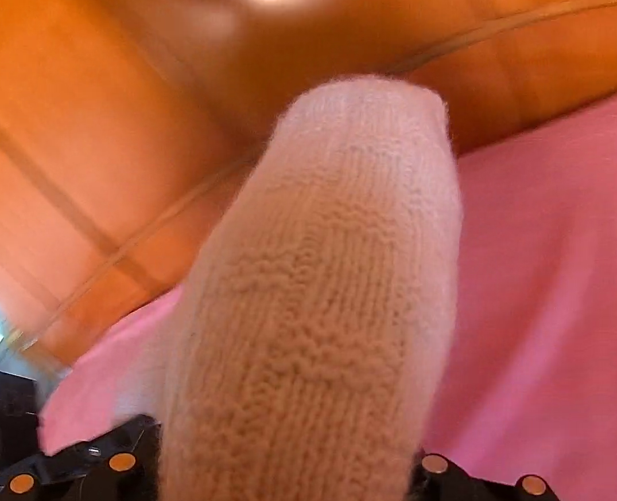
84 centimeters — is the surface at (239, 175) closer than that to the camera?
Yes.
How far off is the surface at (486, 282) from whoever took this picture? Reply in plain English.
The scene depth at the surface at (486, 282) is 25.2 centimeters.
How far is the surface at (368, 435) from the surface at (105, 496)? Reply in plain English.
As the crow flies, the surface at (368, 435) to the surface at (105, 496) is 6.1 centimeters.
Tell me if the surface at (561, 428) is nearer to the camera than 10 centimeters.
No.
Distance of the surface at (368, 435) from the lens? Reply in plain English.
The image puts the surface at (368, 435) at a depth of 6.7 centimeters.
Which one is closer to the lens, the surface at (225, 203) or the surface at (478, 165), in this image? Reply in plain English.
Weighing the surface at (225, 203) against the surface at (478, 165) for camera distance, the nearer is the surface at (478, 165).
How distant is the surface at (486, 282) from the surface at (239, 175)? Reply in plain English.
The real-world distance between the surface at (239, 175) and the surface at (486, 282) is approximately 36.3 centimeters.
